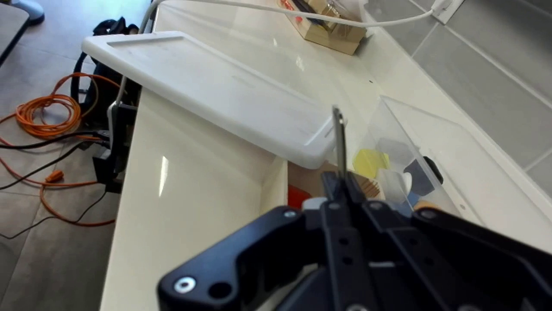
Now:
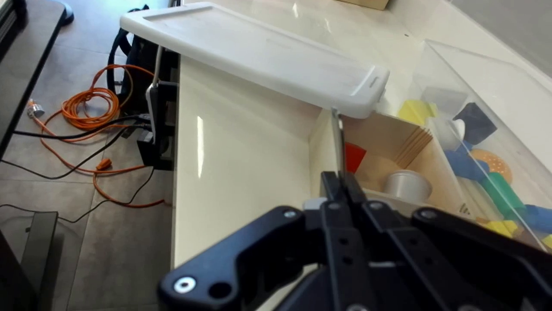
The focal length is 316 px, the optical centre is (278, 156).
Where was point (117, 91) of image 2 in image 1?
[80, 100]
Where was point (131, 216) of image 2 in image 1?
[78, 235]
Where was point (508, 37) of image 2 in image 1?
[458, 96]
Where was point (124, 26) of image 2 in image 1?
[85, 50]
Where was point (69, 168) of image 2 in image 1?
[15, 178]
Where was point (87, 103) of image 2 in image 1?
[45, 109]
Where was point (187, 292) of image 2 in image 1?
on the gripper
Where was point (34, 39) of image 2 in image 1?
out of view
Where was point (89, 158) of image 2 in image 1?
[40, 169]
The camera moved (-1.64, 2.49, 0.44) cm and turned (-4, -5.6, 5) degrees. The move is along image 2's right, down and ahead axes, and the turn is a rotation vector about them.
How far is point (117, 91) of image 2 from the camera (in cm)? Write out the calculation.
Match in image 1: (80, 100)
Lens distortion: small
Corrected for the turn = (80, 100) rotated by (4, 5.6, -5) degrees = (114, 96)
Parallax in y = 96 - 91 = 5 px, too small to triangulate
Depth by eye ≈ 156.7 cm
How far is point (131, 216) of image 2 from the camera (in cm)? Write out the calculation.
Match in image 1: (78, 235)
Lens distortion: small
Corrected for the turn = (78, 235) rotated by (4, 5.6, -5) degrees = (128, 223)
Parallax in y = 223 - 216 = 7 px, too small to triangulate
Depth by eye ≈ 116.1 cm
